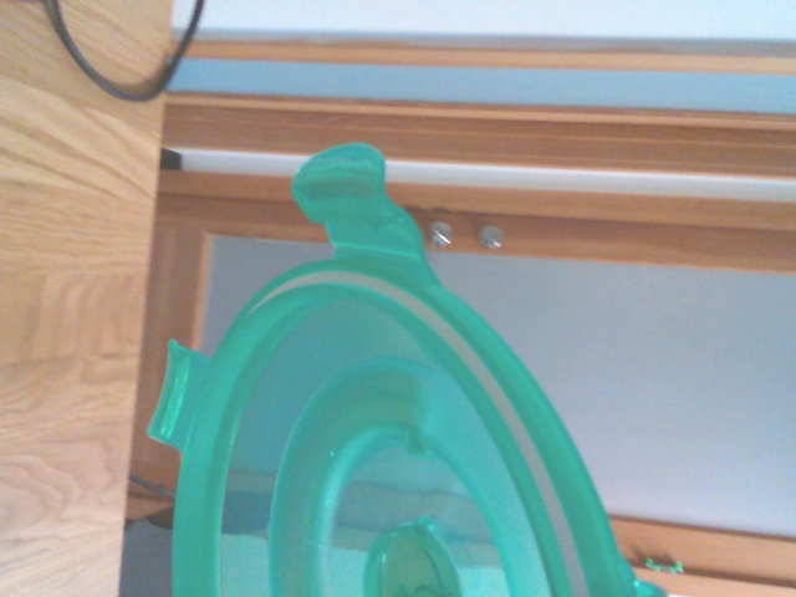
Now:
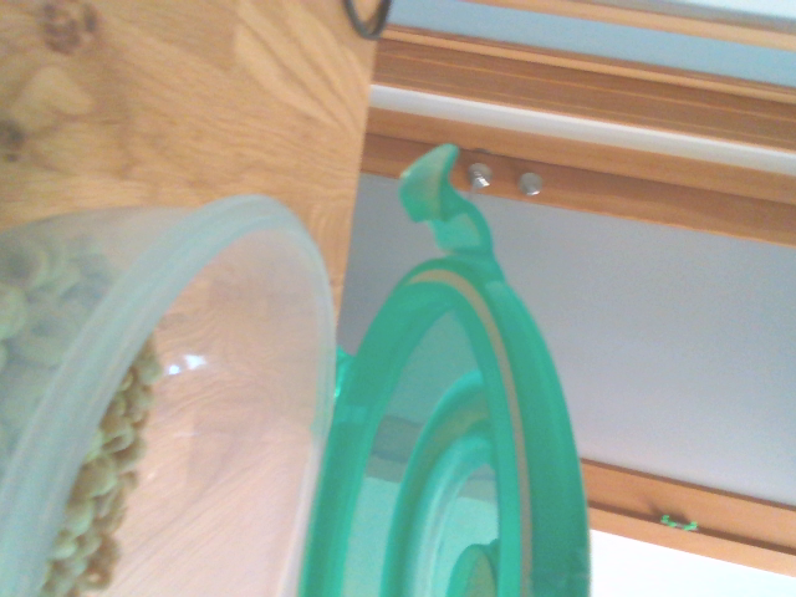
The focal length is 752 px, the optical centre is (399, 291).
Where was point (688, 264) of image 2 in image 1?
[656, 300]
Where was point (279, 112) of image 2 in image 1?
out of view
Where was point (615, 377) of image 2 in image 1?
[596, 425]
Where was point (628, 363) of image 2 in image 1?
[608, 409]
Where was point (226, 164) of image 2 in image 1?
out of view
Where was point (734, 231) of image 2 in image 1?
[698, 262]
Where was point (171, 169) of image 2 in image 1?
out of view
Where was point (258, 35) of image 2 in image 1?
out of view
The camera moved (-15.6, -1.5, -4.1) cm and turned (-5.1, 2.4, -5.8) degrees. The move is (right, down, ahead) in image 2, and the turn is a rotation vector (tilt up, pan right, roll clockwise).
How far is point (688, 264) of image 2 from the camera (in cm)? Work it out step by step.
Same point in image 1: (656, 300)
Lens distortion: small
With the camera's turn undone = (656, 300) rotated by (5.1, -2.4, 5.8) degrees = (623, 257)
Shift in x = 623 − 688 = -65 px
Pixels from centre = 623 − 399 = 224 px
Depth = (focal length × move right − pixels from centre × move ahead) / shift = (752 × (-15.6) − 224 × (-4.1)) / (-65) = (-11731.2 − (-918.4)) / (-65) = -10812.8 / (-65) = 166.4 cm
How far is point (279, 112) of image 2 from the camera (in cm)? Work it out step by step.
Same point in image 1: out of view, so can't triangulate
Estimated depth ≈ 36.8 cm
